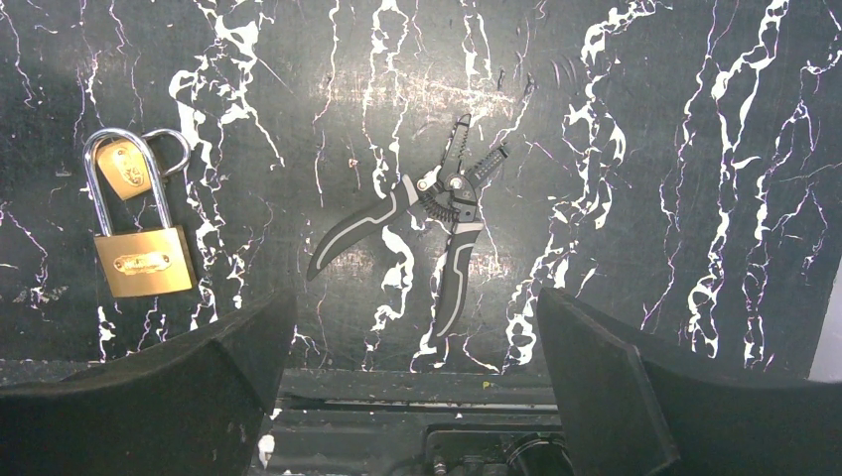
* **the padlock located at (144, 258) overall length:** 11 cm.
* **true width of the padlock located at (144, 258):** 5 cm.
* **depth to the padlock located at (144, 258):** 29 cm.
